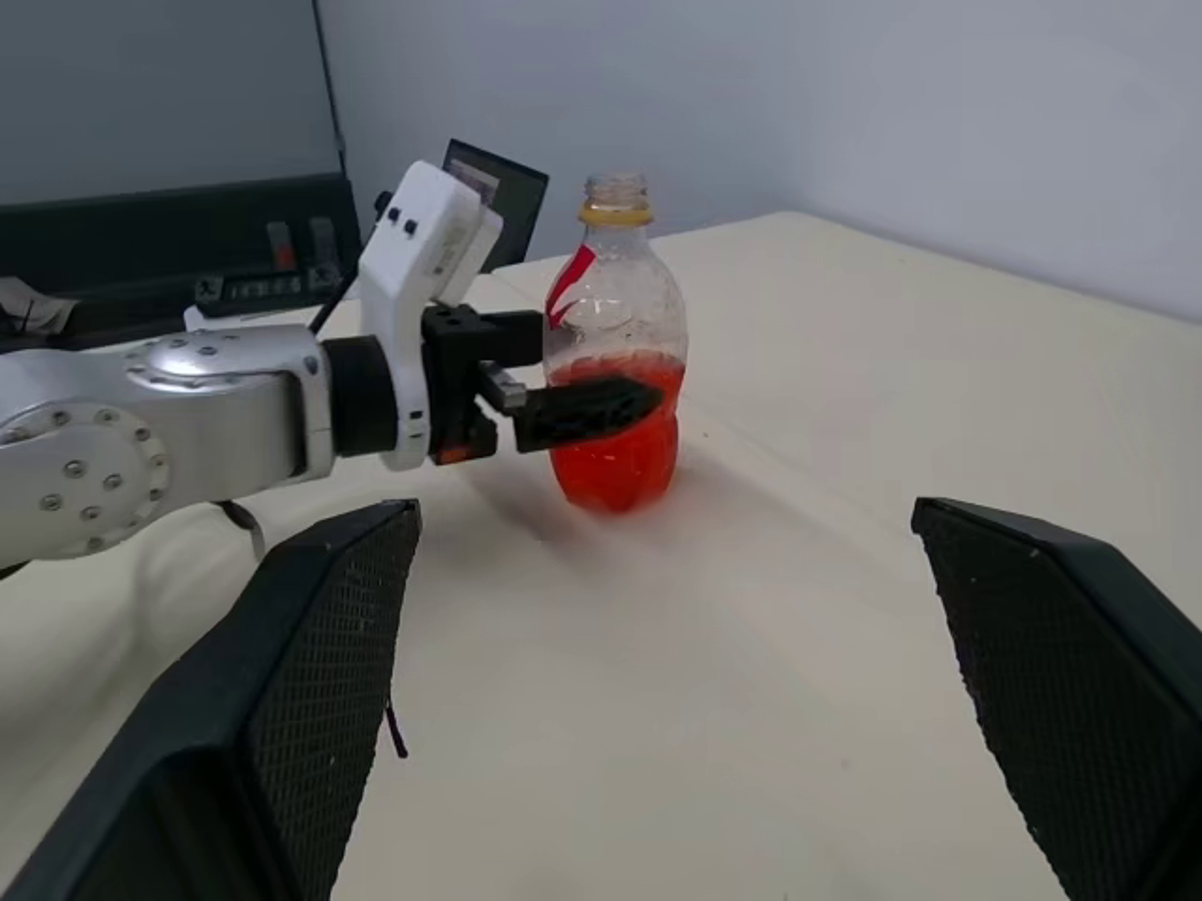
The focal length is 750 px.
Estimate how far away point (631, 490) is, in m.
0.369
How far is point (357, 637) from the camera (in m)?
0.078
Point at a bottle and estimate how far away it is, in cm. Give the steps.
Pixel: (615, 308)
Edge pixels: (545, 343), (686, 343)
Size in the image = 686 - 545 = 141 px
Physical size: about 6.2 cm
Distance from the camera = focal length * physical size / size in the image = 750 * 6.2 / 141 = 33.0 cm
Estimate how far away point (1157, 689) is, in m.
0.060
